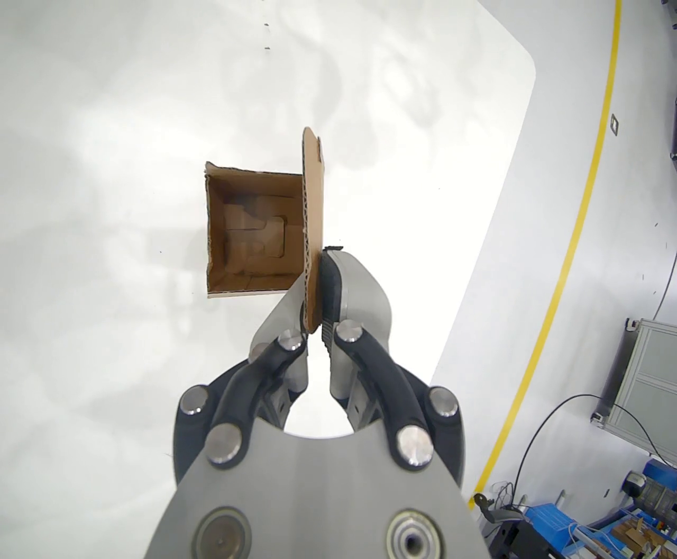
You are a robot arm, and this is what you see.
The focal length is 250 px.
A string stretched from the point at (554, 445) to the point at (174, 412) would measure 2.646 meters.
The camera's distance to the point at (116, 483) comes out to 0.231 meters.
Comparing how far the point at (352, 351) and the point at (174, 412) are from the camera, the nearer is the point at (352, 351).
